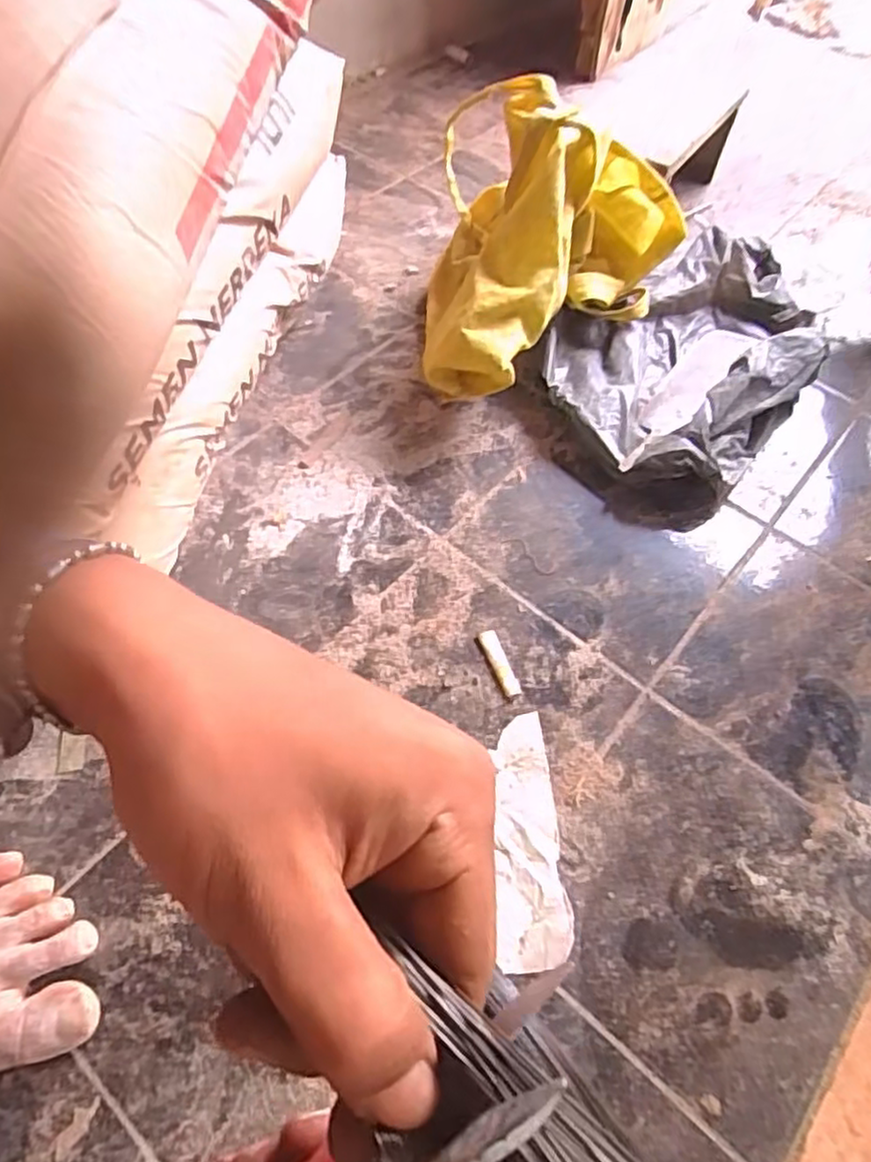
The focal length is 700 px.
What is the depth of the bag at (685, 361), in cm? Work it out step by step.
Opposite edges: (775, 256), (571, 475)
True size ≈ 29.0 cm
Size in the image = √((775 − 571)² + (475 − 256)²) = 299 px
Depth = focal length × true size / size in the image = 700 × 29.0 / 299 = 67.9 cm
